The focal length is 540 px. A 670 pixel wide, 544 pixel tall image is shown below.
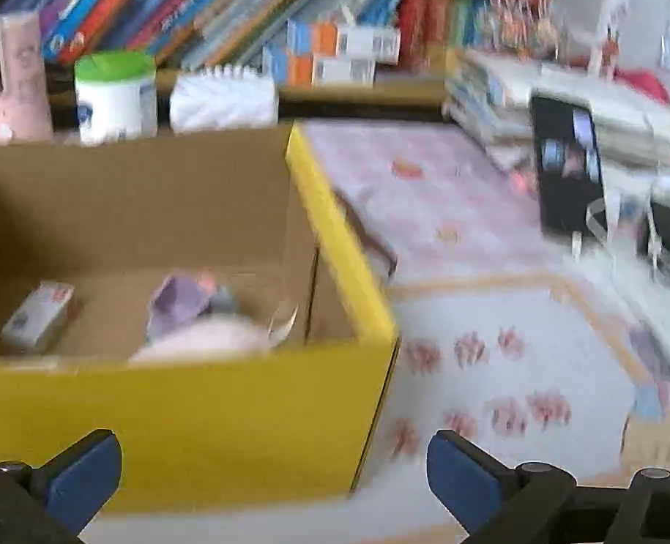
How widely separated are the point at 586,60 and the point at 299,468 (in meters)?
0.792

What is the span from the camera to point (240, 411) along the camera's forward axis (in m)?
0.208

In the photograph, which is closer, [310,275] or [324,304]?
[324,304]

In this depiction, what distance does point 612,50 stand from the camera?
2.381ft

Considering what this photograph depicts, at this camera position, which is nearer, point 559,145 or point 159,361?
point 159,361

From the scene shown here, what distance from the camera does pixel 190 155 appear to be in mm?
359

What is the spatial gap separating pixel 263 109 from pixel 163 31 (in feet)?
0.686

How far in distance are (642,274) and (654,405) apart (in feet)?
0.558

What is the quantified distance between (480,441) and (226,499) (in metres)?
0.158

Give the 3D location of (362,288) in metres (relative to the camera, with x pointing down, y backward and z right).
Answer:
(0.007, -0.230, 0.011)

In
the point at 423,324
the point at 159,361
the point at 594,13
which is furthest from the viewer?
the point at 594,13

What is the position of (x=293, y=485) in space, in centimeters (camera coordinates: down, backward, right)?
(10.4, -25.2, -1.9)

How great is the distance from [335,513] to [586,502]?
8.28 inches

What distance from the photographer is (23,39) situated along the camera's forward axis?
48.0cm

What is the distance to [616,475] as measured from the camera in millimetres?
303

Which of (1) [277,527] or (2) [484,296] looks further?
(2) [484,296]

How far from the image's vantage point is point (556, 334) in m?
0.409

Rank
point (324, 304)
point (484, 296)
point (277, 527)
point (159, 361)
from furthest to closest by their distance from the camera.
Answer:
point (484, 296)
point (324, 304)
point (277, 527)
point (159, 361)

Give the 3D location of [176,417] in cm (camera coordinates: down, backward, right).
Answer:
(5.7, -20.2, -6.1)

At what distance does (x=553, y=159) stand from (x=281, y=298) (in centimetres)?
31.9

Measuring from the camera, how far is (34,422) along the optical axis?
187 millimetres

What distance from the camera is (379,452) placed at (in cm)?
30.1

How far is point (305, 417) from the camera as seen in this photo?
0.220 metres
